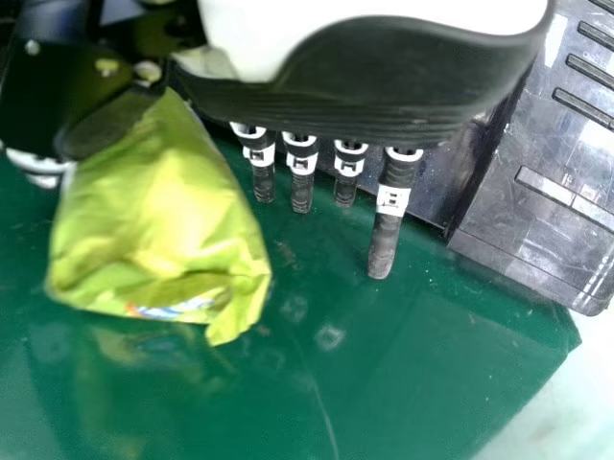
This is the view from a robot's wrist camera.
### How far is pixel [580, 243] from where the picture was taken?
~16.0 centimetres

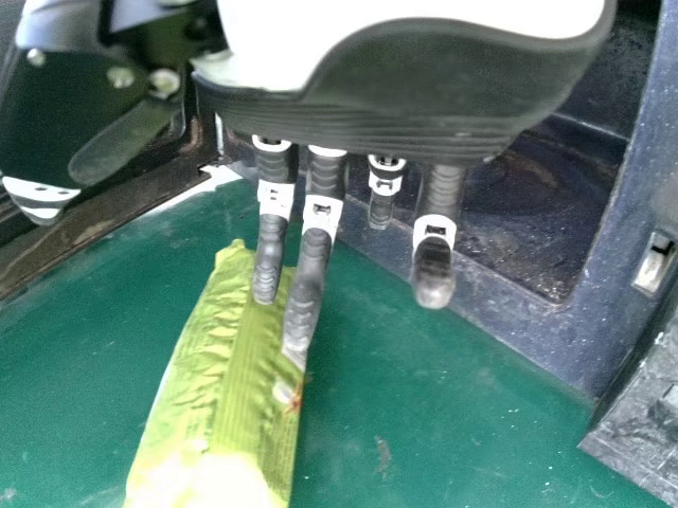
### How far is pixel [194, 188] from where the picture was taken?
~32.8 centimetres

